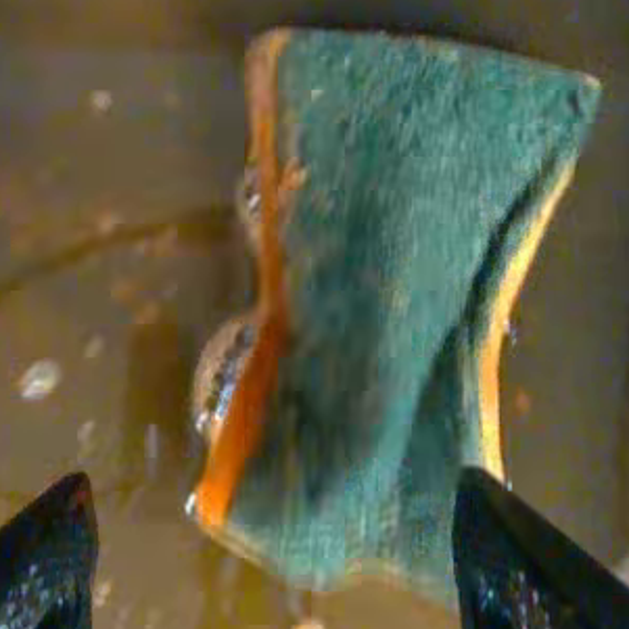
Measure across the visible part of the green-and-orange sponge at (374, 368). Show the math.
Physical size ≈ 10.2 cm
Opposite edges: (338, 586), (429, 38)
Size in the image = √((429 − 338)² + (586 − 38)²) = 556 px
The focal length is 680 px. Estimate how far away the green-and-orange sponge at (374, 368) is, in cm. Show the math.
Distance from the camera = focal length × physical size ÷ size in the image = 680 × 10.2 ÷ 556 = 12.5 cm
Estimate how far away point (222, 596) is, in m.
0.139
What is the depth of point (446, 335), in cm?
12.2
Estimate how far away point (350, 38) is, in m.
0.123
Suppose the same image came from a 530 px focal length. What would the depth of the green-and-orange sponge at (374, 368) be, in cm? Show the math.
Distance from the camera = focal length × physical size ÷ size in the image = 530 × 10.2 ÷ 556 = 9.7 cm
